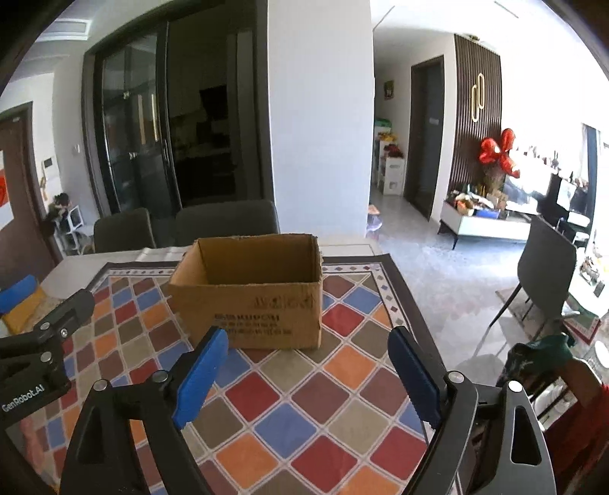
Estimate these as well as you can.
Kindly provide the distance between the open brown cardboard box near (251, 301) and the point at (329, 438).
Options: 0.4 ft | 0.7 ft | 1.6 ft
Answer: 0.7 ft
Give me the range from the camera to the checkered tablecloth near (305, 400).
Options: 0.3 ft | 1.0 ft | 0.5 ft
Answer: 1.0 ft
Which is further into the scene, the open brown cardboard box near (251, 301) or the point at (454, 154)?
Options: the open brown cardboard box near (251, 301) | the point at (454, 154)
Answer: the point at (454, 154)
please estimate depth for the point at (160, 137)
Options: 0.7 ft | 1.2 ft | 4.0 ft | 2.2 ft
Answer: 4.0 ft
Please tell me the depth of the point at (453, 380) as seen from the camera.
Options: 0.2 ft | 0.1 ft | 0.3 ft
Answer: 0.2 ft
